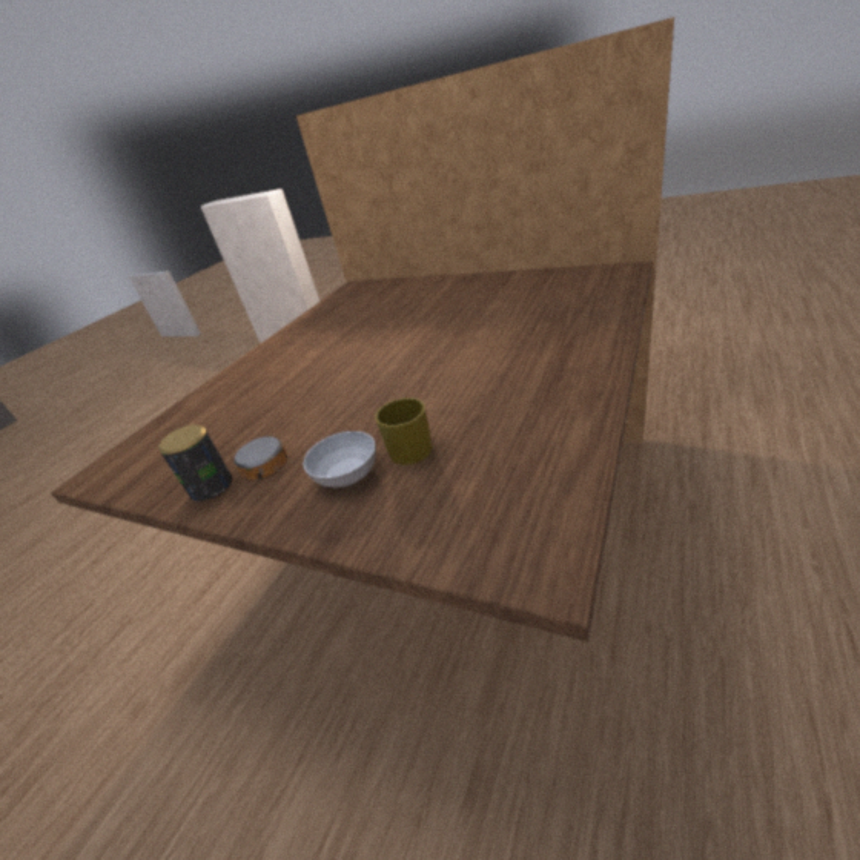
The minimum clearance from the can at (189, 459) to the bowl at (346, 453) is 0.15m.
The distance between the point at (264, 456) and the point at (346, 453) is 0.14m.
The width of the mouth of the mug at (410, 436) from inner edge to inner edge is 0.08m.
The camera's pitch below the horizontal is 34°.
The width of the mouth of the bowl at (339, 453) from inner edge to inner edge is 0.11m.
